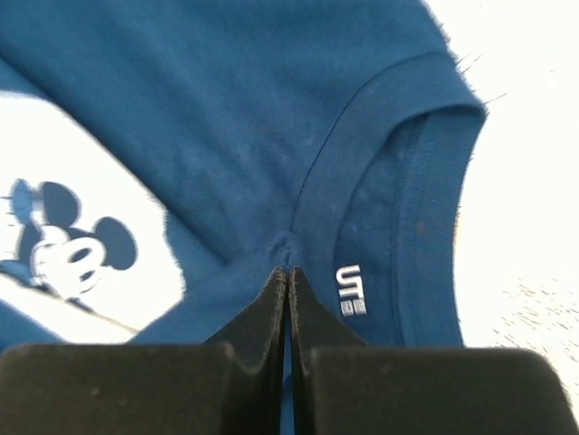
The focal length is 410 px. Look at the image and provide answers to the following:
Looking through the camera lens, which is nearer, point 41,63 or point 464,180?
point 464,180

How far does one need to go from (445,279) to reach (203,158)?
11.9 cm

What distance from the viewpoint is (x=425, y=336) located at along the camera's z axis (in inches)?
6.88

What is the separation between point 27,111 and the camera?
0.20 meters

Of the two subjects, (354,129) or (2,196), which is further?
(2,196)

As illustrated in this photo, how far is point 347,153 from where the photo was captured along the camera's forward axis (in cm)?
17.5

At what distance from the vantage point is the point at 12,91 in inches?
7.86

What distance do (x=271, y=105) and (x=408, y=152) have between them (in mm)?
63

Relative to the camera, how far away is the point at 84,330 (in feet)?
0.68

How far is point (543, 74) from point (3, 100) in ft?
0.82

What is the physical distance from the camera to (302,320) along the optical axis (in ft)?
0.31

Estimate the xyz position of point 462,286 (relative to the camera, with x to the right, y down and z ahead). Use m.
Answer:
(0.075, 0.030, 0.174)

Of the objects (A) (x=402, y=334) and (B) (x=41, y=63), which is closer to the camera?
(A) (x=402, y=334)

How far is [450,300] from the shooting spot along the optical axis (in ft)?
0.56

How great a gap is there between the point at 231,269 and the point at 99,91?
0.354 feet

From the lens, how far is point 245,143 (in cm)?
18.3

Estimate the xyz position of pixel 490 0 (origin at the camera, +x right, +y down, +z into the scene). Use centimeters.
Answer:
(8.1, -8.7, 16.2)
